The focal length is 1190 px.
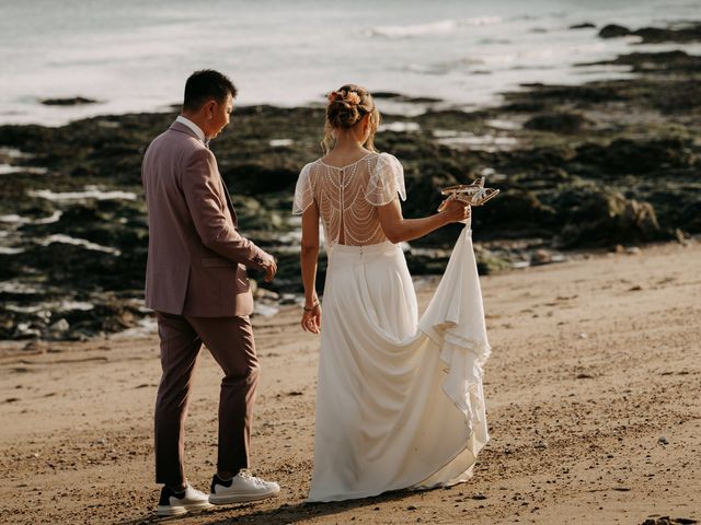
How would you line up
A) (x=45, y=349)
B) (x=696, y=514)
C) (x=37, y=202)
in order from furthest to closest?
(x=37, y=202), (x=45, y=349), (x=696, y=514)

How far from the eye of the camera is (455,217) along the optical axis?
5164mm

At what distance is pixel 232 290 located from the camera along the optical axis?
5.14 m

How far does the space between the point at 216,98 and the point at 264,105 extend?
2263 centimetres

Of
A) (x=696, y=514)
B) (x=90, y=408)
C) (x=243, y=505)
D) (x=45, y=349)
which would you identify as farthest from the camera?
(x=45, y=349)

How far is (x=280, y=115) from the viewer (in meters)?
25.6

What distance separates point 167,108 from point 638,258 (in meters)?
18.1

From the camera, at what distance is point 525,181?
1731 centimetres

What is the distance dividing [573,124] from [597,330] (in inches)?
617

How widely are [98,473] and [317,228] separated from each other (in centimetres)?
192

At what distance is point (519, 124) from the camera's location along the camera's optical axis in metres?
24.4

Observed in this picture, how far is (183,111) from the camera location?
5.18m

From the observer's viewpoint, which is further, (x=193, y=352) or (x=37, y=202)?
(x=37, y=202)

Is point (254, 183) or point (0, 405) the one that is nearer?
point (0, 405)

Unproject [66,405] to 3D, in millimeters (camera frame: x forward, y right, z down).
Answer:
(8180, -1958, 985)

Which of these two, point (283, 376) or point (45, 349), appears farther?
point (45, 349)

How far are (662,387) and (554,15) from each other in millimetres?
71606

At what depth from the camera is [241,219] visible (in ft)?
51.6

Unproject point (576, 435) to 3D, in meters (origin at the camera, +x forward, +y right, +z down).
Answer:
(5.96, 1.14, 0.87)

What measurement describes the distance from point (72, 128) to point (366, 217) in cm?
1999

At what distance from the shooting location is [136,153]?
68.2 feet

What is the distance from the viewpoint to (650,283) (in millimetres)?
10938

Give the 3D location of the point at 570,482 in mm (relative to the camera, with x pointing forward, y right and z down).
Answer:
(5160, 954, 959)
